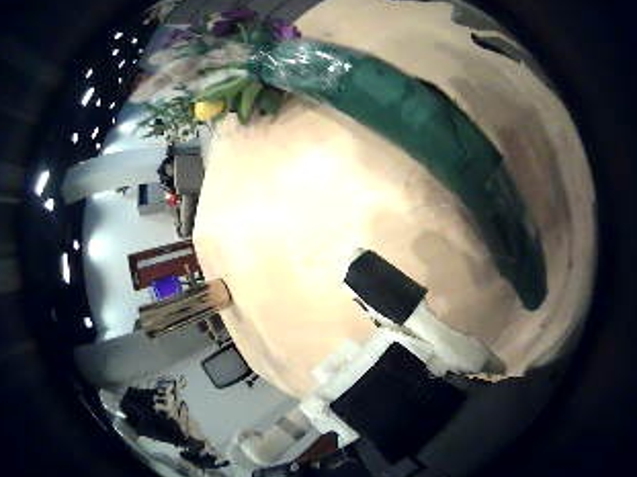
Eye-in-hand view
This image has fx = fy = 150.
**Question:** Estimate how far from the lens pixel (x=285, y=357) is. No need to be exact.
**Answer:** 0.30 m from the camera.

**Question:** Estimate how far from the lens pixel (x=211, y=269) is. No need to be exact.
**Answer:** 0.50 m from the camera.

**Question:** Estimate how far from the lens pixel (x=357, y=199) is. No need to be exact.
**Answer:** 0.13 m from the camera.

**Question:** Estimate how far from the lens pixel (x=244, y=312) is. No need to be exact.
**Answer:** 0.38 m from the camera.

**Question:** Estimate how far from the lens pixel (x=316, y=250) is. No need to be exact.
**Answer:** 0.18 m from the camera.

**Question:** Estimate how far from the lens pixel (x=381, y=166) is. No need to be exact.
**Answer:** 0.11 m from the camera.

